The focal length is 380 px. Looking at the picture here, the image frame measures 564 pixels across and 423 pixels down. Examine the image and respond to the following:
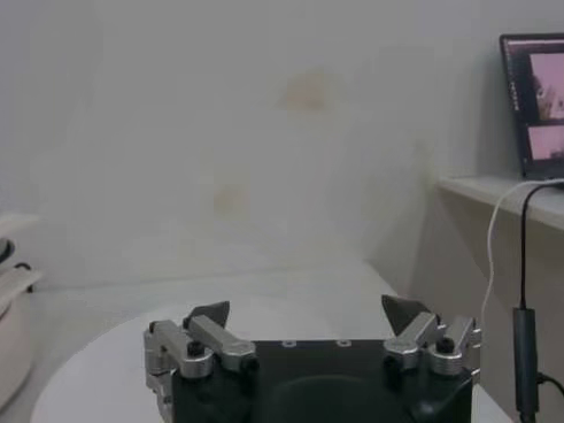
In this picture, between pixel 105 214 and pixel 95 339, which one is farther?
pixel 105 214

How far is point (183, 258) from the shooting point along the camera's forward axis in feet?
2.269

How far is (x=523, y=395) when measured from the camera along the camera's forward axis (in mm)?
437

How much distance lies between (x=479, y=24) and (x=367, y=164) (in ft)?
1.055

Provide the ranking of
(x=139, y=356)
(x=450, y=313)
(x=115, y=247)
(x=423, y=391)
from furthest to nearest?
(x=450, y=313), (x=115, y=247), (x=139, y=356), (x=423, y=391)

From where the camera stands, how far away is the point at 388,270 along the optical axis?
74.5 centimetres

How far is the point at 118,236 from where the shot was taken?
67.2 cm

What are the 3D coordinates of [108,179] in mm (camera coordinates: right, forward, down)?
(-296, 651, -54)

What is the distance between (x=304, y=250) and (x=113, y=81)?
1.434ft

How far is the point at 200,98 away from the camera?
0.643 metres

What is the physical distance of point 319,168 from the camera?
691mm

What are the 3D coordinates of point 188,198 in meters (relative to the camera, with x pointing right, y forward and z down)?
(-0.164, 0.673, -0.023)

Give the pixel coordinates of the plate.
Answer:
(103, 367)

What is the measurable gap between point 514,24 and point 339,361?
2.558 ft

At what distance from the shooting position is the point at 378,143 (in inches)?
27.35

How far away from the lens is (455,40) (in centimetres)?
67.6

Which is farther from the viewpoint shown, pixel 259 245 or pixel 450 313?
pixel 450 313

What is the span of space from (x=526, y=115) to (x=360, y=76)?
0.956 ft
